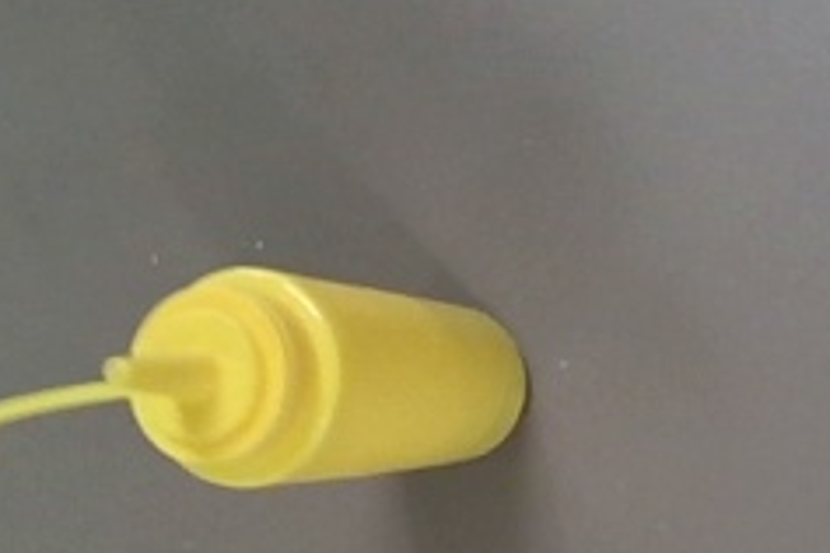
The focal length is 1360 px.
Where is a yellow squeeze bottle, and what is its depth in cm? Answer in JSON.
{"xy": [267, 376], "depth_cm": 29.1}
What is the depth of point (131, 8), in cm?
47.9
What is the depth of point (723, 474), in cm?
40.0
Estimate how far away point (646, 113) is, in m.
0.420
